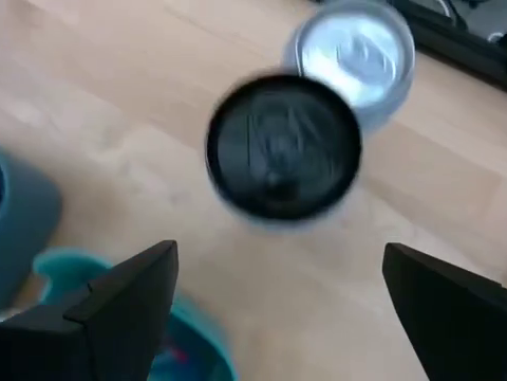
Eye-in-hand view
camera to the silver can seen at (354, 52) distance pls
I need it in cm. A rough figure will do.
16 centimetres

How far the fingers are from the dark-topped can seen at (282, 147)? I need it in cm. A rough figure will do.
4 centimetres

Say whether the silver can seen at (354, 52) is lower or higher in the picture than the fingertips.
higher

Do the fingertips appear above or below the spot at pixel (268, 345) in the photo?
above

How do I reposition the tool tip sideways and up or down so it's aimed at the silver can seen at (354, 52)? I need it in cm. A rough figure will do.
right by 4 centimetres / up by 6 centimetres

